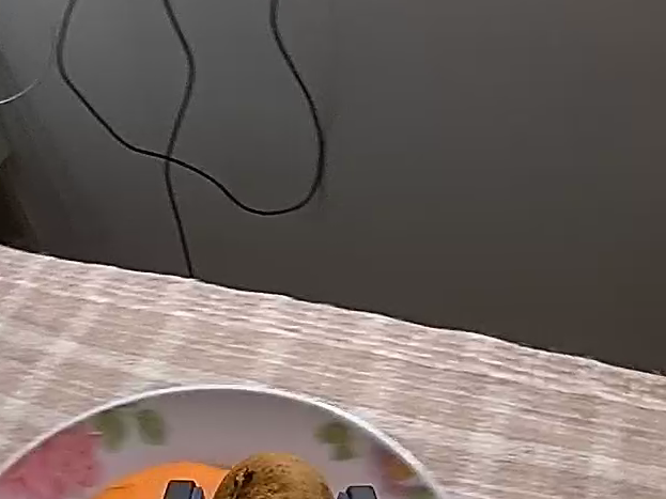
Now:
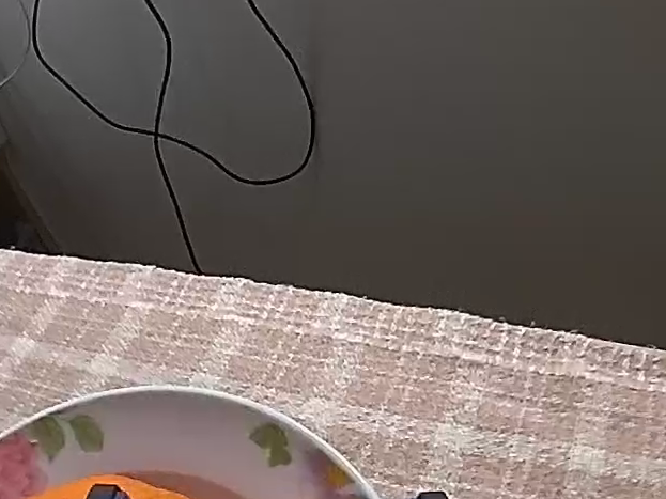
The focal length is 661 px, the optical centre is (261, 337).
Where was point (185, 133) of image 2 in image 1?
[197, 159]
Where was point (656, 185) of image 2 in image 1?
[644, 235]
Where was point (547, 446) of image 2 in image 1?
[570, 454]
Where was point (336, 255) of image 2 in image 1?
[331, 288]
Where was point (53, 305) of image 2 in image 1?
[93, 309]
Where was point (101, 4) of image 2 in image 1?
[127, 26]
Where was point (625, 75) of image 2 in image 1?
[623, 131]
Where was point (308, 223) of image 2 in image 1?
[307, 255]
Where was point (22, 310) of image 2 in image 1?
[60, 313]
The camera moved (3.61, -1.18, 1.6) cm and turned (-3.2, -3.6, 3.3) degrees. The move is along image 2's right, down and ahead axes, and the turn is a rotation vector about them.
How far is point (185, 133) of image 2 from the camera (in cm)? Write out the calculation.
Same point in image 1: (197, 159)
Lens distortion: too large to triangulate
Estimated depth ~ 58.7 cm
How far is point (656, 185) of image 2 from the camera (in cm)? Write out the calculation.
Same point in image 1: (644, 235)
Lens distortion: too large to triangulate
Estimated depth ~ 44.6 cm
